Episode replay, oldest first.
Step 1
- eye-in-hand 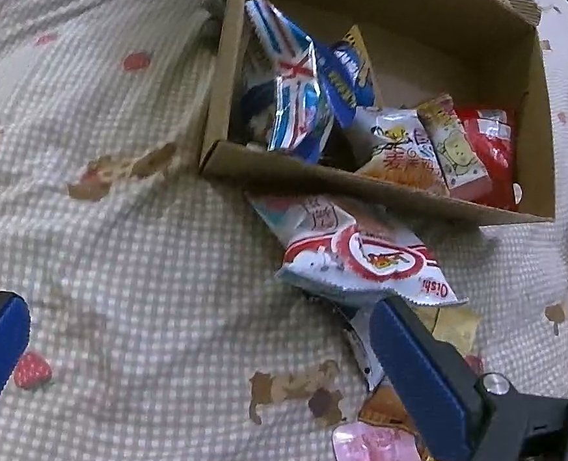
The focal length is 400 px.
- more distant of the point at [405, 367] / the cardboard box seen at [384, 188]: cardboard box seen at [384, 188]
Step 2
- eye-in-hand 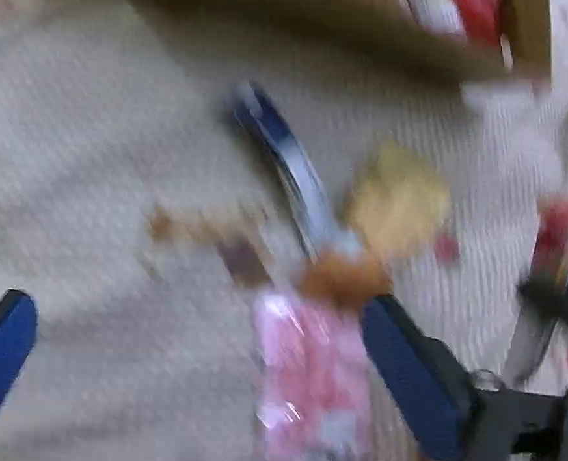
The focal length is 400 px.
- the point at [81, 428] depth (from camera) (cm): 14
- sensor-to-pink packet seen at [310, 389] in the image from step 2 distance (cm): 19
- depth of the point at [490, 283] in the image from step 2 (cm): 26
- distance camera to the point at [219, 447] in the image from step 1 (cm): 20
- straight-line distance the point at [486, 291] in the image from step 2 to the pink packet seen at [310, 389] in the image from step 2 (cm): 15
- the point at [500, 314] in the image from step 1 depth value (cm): 32
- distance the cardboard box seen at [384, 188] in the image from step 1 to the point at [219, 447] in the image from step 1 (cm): 17
